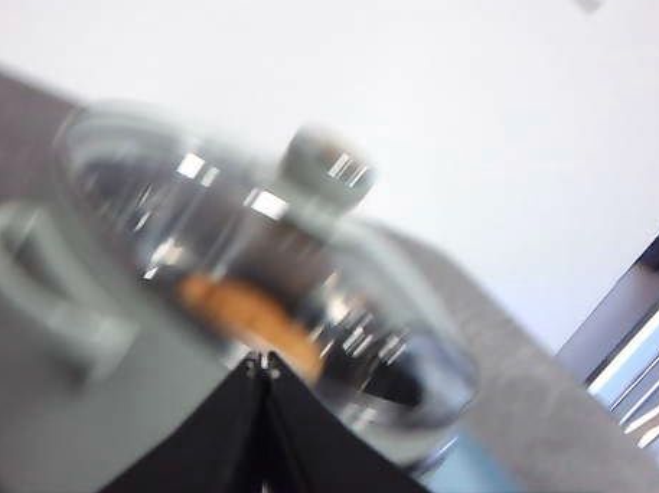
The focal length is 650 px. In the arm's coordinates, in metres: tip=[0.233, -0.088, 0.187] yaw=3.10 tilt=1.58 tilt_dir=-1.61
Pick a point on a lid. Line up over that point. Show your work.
Lid: pixel (253, 248)
Where the gripper would land: below the image
Error right in the image ≈ 0.028 m
Error up in the image ≈ 0.243 m
Image right, in the arm's axes = (cos(yaw), sin(yaw)) = (cos(3.10), sin(3.10)) = (-0.999, 0.042)
Image up, in the arm's axes = (-sin(yaw), cos(yaw)) = (-0.042, -0.999)
Move = error right × image right + error up × image up = 0.028 × (-0.999, 0.042) + 0.243 × (-0.042, -0.999) = (-0.038, -0.242) m
New position = tip + move = (0.233, -0.088) + (-0.038, -0.242) = (0.195, -0.330) m
Distance to move = √((-0.038)² + (-0.242)²) = 0.245 m
Lined up before moving (within 0.02 m)? 0.245 ≥ 0.02, so no
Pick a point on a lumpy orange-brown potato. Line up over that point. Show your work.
Lumpy orange-brown potato: pixel (237, 306)
Where the gripper would land: below the image
Error right in the image ≈ 0.029 m
Error up in the image ≈ 0.196 m
Image right, in the arm's axes = (cos(yaw), sin(yaw)) = (cos(3.10), sin(3.10)) = (-0.999, 0.042)
Image up, in the arm's axes = (-sin(yaw), cos(yaw)) = (-0.042, -0.999)
Move = error right × image right + error up × image up = 0.029 × (-0.999, 0.042) + 0.196 × (-0.042, -0.999) = (-0.037, -0.195) m
New position = tip + move = (0.233, -0.088) + (-0.037, -0.195) = (0.196, -0.283) m
Distance to move = √((-0.037)² + (-0.195)²) = 0.198 m
Lined up before moving (within 0.02 m)? 0.198 ≥ 0.02, so no
